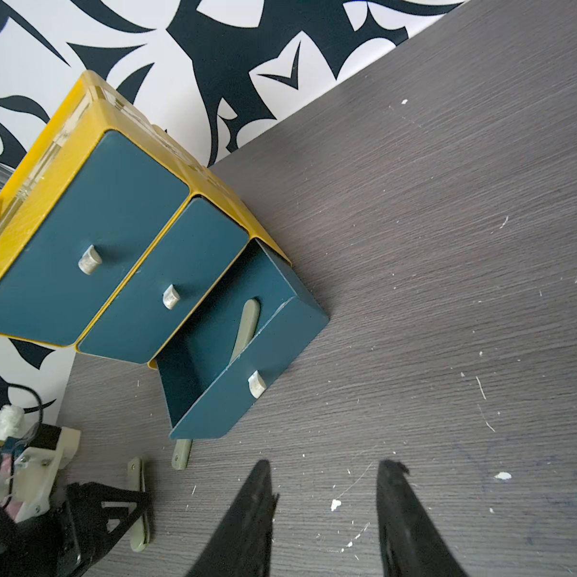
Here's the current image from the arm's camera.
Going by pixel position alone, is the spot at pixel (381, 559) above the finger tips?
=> No
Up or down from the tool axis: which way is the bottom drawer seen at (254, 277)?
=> Down
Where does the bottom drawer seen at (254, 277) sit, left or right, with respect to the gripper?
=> Left
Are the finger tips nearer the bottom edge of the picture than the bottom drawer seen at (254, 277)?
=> Yes
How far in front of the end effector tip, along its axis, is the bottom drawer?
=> 33.3 cm
